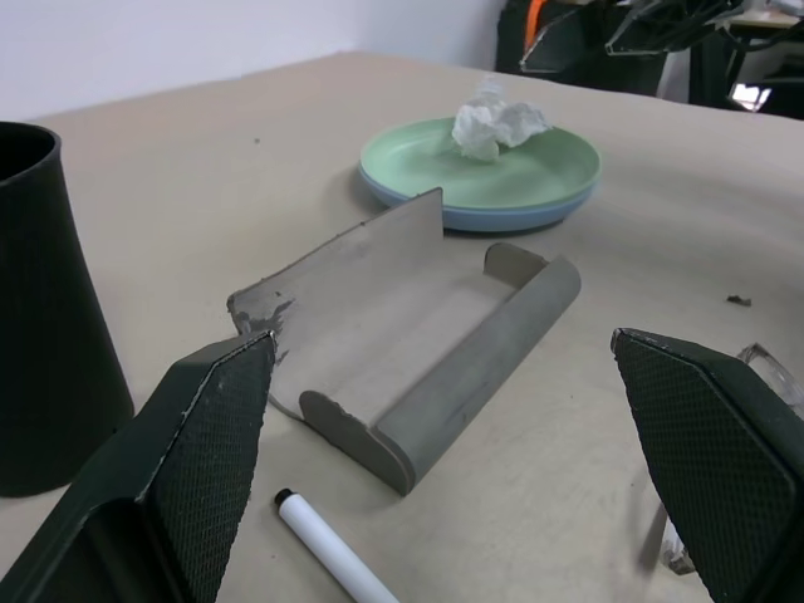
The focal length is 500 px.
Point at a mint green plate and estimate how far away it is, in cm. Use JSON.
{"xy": [537, 182], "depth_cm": 40.9}
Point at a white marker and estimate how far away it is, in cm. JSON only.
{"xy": [299, 515], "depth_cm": 17.8}
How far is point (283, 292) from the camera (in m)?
0.237
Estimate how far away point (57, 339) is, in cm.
17.3
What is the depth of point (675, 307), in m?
0.290
